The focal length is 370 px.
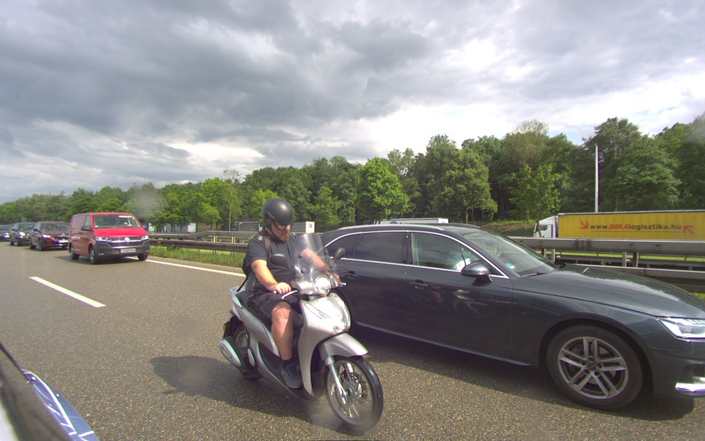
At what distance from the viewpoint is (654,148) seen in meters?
43.0

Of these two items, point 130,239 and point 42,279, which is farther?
point 130,239

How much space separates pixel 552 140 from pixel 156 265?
59.1 m

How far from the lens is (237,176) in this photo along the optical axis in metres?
71.3

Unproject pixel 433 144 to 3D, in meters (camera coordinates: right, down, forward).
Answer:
(18.61, -15.70, 79.17)

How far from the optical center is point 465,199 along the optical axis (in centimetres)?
5487

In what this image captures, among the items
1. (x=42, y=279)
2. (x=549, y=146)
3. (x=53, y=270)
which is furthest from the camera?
(x=549, y=146)

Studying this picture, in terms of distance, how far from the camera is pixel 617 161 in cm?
4655

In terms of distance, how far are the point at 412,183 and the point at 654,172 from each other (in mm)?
38509

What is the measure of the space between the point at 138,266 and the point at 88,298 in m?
6.56

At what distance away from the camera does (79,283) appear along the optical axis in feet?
30.9

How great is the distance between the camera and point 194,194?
2954 inches

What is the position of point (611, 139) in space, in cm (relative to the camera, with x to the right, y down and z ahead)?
(3485, -1030, 4835)

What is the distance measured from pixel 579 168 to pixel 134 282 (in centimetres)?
5587

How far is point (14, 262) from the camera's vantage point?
15.4m

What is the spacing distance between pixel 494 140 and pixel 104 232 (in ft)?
229

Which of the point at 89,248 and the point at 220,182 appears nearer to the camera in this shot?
the point at 89,248

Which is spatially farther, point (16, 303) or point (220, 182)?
point (220, 182)

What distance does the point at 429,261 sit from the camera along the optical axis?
15.8 feet

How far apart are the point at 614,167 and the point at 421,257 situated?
5409cm

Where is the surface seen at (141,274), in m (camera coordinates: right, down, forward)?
(-6.19, 1.61, 11.02)

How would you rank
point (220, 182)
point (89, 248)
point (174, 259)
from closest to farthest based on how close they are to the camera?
point (89, 248), point (174, 259), point (220, 182)

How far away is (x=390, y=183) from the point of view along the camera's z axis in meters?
44.6
